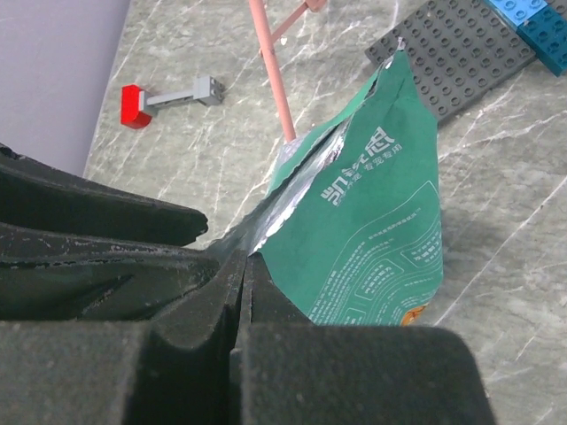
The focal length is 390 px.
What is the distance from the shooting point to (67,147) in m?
0.673

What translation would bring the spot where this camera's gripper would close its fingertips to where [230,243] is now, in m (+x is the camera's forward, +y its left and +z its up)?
(-0.005, 0.005, 0.007)

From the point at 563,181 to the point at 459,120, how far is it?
0.121 metres

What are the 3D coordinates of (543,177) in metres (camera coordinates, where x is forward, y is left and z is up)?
(0.416, -0.271, 0.037)

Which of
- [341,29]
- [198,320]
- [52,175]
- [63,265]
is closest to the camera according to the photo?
[198,320]

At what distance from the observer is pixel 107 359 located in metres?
0.031

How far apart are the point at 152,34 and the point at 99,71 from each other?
0.433ft

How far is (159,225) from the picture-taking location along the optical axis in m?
0.155

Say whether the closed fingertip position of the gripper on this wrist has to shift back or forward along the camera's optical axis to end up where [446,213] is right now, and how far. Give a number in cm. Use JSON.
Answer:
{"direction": "forward", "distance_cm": 29.7}

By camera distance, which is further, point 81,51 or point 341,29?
point 81,51

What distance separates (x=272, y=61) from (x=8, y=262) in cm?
35.8

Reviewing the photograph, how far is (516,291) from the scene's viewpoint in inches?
16.35

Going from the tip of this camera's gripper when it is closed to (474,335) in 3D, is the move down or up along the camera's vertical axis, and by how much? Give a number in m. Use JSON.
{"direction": "down", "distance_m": 0.115}

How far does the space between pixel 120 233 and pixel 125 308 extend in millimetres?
29

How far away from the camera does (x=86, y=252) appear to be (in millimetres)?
118

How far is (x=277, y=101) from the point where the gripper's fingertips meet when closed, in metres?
0.329

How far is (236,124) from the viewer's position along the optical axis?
56.3 cm

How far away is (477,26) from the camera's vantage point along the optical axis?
434 millimetres

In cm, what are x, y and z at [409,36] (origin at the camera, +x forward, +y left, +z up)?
(46.1, -14.8, 20.8)

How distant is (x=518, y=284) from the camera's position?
1.361ft

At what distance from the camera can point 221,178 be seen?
0.565 meters

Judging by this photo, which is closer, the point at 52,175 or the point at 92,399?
the point at 92,399

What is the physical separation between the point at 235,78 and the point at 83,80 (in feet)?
0.998

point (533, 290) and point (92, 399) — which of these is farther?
point (533, 290)

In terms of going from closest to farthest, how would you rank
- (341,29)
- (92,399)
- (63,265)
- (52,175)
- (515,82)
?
(92,399) < (63,265) < (52,175) < (515,82) < (341,29)

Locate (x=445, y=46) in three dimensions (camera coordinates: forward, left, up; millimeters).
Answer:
(443, -182, 188)

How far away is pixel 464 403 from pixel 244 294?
7.2cm
